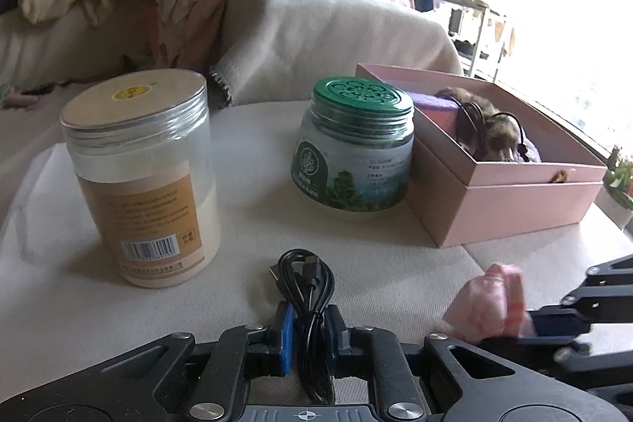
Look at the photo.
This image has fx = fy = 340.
Operator: Would the green-lidded jar at (x=353, y=153) be too wide to fit between fingers spread 4 centimeters apart?
A. Yes B. No
Robot: A
Operator: Horizontally in the photo, is the path from the green-lidded jar at (x=353, y=153) to the pink box at (x=463, y=200) to the right or to the left?
A. left B. right
Robot: B
Operator: Is the pink box at (x=463, y=200) sitting left or right of the pale lid in the photo?
A. left B. right
Robot: B
Operator: If the robot picked up the pink box at (x=463, y=200), which horizontal direction would it need to carry it to reach the tan-lidded jar at (x=136, y=131)?
A. left B. right
Robot: A
Operator: With the pale lid as the fixed target, is the pink box at (x=463, y=200) moved down or up in the image?
A. down B. up
Robot: B
Operator: which direction in depth does the green-lidded jar at (x=353, y=153) travel to get to the tan-lidded jar at (x=136, y=131): farther from the camera or closer to it?
A. closer B. farther
Robot: A
Operator: Would a robot that picked up the pale lid and carried it to the pink box at (x=463, y=200) need to move it farther from the camera or closer to the camera?
A. closer B. farther
Robot: B
